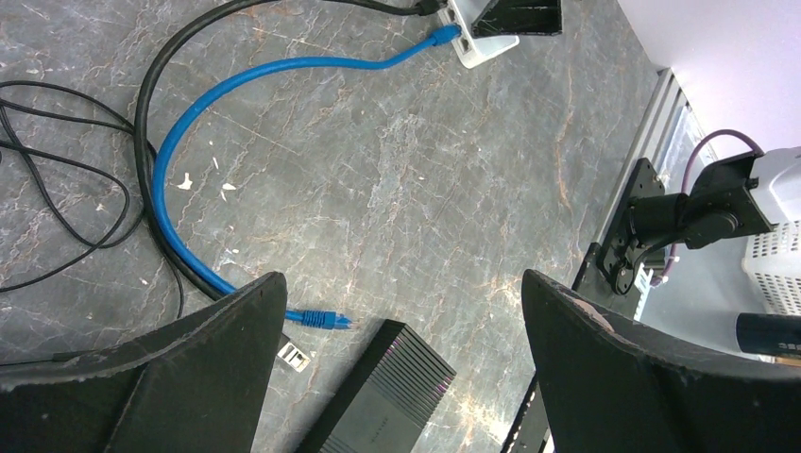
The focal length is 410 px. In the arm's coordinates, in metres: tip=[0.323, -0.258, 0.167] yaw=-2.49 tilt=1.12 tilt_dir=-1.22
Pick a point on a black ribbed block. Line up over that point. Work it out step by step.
Black ribbed block: at (379, 410)
Spot straight below the gripper: (284, 286)
Error right in the picture ≈ 0.064 m
Error up in the picture ≈ -0.086 m
Picture right, in the arm's axes = (cos(yaw), sin(yaw)) = (cos(-2.49), sin(-2.49)) = (-0.795, -0.606)
Picture up, in the arm's axes = (-sin(yaw), cos(yaw)) = (0.606, -0.795)
Move = error right · picture right + error up · picture up = 0.064 · (-0.795, -0.606) + (-0.086) · (0.606, -0.795) = (-0.103, 0.030) m
New position = tip + move = (0.323, -0.258) + (-0.103, 0.030) = (0.220, -0.228) m
Distance to move = √((-0.103)² + 0.030²) = 0.107 m
Already lined up (within 0.02 m)? 0.107 ≥ 0.02, so no
